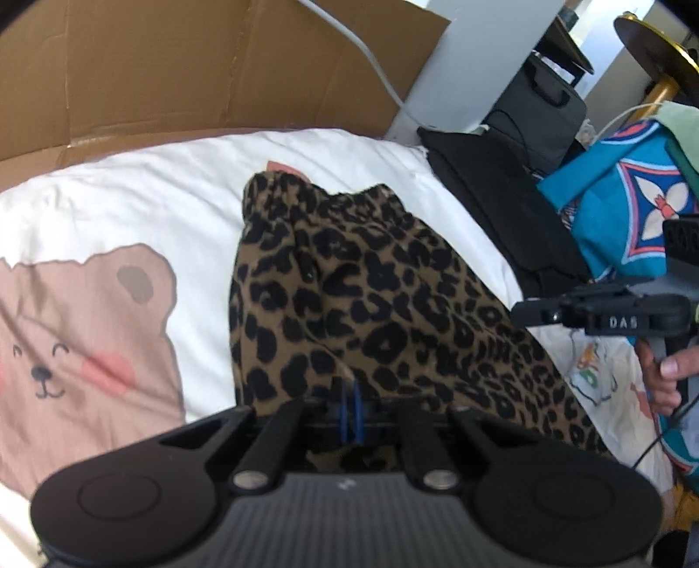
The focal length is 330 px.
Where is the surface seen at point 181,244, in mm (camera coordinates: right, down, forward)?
(-119, -43, 201)

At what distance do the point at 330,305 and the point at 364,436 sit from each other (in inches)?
4.10

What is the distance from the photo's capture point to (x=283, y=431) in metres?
0.08

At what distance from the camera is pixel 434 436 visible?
7.6 cm

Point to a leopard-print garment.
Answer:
[350, 297]

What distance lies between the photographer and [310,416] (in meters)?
0.10

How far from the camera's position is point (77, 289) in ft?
0.49

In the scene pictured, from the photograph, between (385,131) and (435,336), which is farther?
(385,131)

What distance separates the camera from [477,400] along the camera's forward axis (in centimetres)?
20.5

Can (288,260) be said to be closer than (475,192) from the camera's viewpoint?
Yes

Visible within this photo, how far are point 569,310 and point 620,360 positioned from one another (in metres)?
0.35

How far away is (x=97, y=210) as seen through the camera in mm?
185

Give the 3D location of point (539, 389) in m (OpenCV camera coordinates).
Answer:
(0.166, 0.075, 0.239)

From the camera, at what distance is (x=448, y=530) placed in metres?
0.04

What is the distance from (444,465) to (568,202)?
576mm

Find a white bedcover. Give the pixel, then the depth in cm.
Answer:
(131, 201), 20.1 cm

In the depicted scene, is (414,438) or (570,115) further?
(570,115)

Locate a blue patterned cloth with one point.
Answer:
(625,210)

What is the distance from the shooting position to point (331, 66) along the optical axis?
30.2 cm

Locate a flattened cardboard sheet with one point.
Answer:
[197, 70]

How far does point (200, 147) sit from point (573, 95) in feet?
2.92
